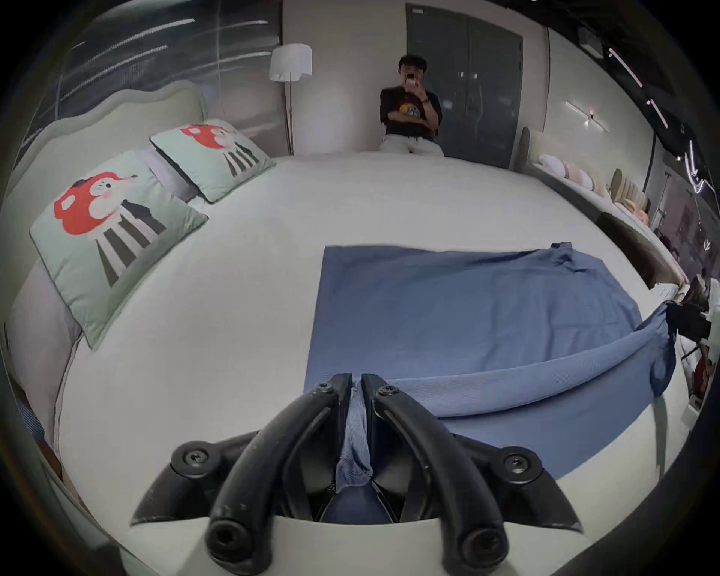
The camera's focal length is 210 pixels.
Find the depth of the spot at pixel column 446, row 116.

1.79 meters.

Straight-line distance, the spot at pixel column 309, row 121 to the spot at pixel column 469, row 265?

2.52 meters.

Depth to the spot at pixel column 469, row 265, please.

0.29 meters.

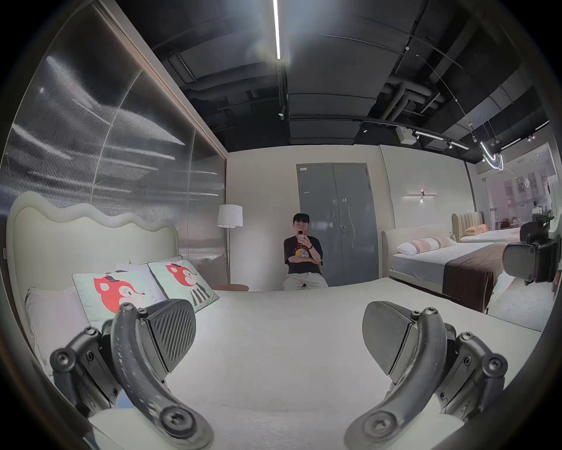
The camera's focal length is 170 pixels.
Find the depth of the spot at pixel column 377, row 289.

1.02 meters.

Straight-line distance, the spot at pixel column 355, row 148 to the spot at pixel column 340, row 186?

0.97 meters.

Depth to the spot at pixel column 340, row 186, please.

2.93 meters.

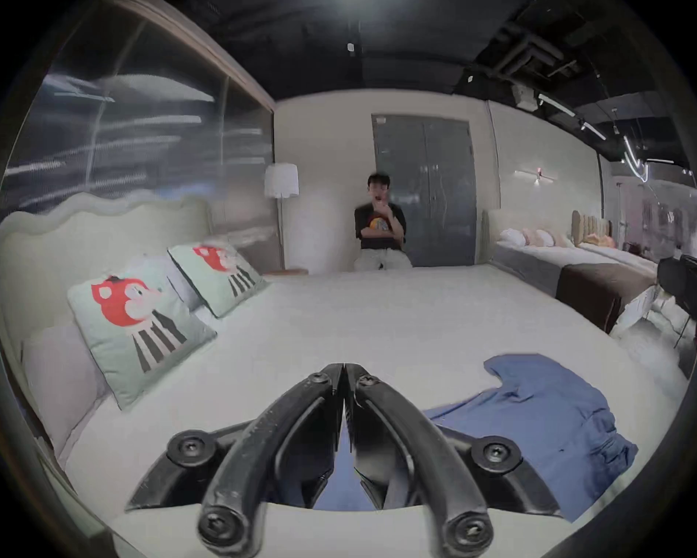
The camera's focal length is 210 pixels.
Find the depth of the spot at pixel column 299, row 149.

2.43 meters.

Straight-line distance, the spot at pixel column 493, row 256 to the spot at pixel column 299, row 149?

3.02 meters.

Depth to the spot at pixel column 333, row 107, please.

2.24 meters.

